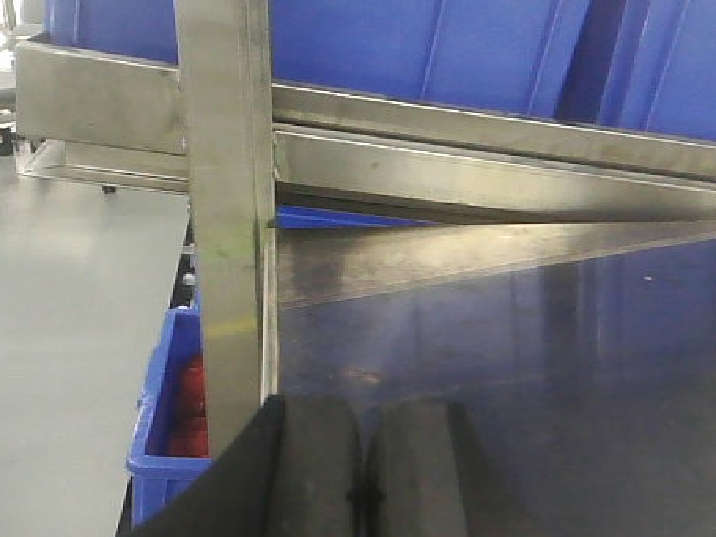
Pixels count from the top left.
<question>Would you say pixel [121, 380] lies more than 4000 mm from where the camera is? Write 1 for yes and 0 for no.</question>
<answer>0</answer>
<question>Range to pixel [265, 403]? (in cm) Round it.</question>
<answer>11 cm</answer>
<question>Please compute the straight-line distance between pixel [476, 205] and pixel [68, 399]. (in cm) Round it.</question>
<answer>139 cm</answer>
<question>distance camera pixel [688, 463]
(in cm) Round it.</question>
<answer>37 cm</answer>
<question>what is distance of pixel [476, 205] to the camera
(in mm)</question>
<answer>639 mm</answer>
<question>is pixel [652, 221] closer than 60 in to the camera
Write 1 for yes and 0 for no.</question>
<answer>1</answer>
